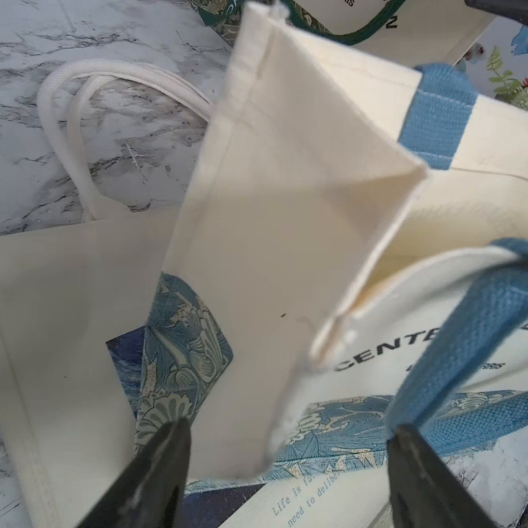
How far left or right of the fingertips is the strap near (101,71)? I need it in mm. Tell me briefly.
Answer: About 196 millimeters left.
distance from fingertips to the canvas bag near (340,197)? I need it in mm. Tell me briefly.
Answer: About 63 millimeters straight-line.
In the wrist-mounted camera's picture, how far above or below the tool's aim does the strap near (101,71) appear? I need it in mm. Tell me briefly.
Answer: That's 69 millimeters up, gripper frame.
